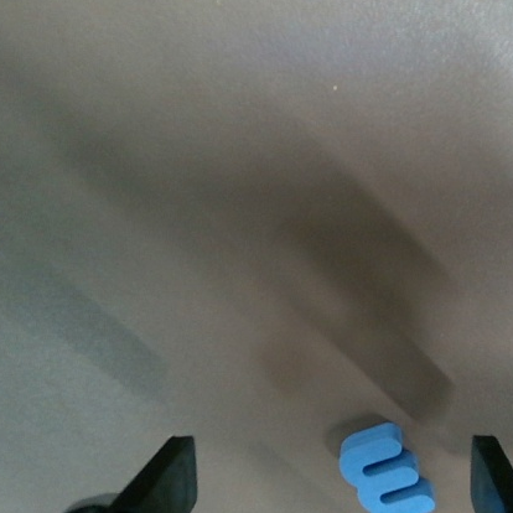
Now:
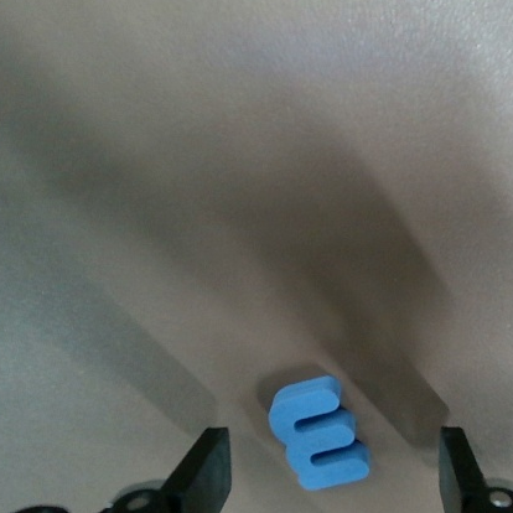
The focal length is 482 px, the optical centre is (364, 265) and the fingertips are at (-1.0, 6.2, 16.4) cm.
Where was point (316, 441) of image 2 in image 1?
[384, 482]
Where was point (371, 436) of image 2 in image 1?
[432, 471]
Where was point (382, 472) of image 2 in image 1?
[447, 505]
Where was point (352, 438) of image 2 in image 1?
[417, 477]
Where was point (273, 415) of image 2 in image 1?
[343, 462]
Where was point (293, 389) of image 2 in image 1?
[358, 438]
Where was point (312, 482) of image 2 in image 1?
out of view
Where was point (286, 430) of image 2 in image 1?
[356, 475]
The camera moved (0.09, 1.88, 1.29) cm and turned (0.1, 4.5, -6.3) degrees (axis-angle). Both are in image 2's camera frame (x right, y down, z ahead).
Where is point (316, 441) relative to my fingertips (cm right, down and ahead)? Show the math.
Same point in image 1: (384, 482)
Lens distortion: small
Without the rotation = (384, 482) rotated by (-0.1, -4.5, 6.3) degrees = (322, 482)
Parallax in y = 482 − 441 = 41 px
Pixels from centre = 482 − 265 = 217 px
Depth = (focal length × move down − pixels from centre × move ahead) ÷ parallax = (482 × 1.88 − 217 × 1.29) ÷ 41 = (906.16 − 279.93) ÷ 41 = 626.23 ÷ 41 = 15.3 cm
Right of the camera = (x − centre x) × depth ÷ focal length = (316 − 364) × 15.3 ÷ 482 = -1.5 cm
Down from the camera = (y − centre y) × depth ÷ focal length = (441 − 265) × 15.3 ÷ 482 = 5.6 cm
Offset = (right, down, depth) − fingertips = (-1.5, 5.6, 15.3) − (-1.0, 6.2, 16.4) = (-0.5, -0.6, -1.1) cm
Between the fingers? yes
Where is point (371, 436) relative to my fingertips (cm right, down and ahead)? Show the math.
Same point in image 1: (432, 471)
Lens distortion: small
Without the rotation = (432, 471) rotated by (-0.1, -4.5, 6.3) degrees = (371, 475)
Parallax in y = 475 − 436 = 39 px
Pixels from centre = 475 − 265 = 210 px
Depth = (focal length × move down − pixels from centre × move ahead) ÷ parallax = (482 × 1.88 − 210 × 1.29) ÷ 39 = (906.16 − 270.9) ÷ 39 = 635.26 ÷ 39 = 16.3 cm
Right of the camera = (x − centre x) × depth ÷ focal length = (371 − 364) × 16.3 ÷ 482 = 0.2 cm
Down from the camera = (y − centre y) × depth ÷ focal length = (436 − 265) × 16.3 ÷ 482 = 5.8 cm
Offset = (right, down, depth) − fingertips = (0.2, 5.8, 16.3) − (-1.0, 6.2, 16.4) = (1.2, -0.4, -0.1) cm
Between the fingers? yes
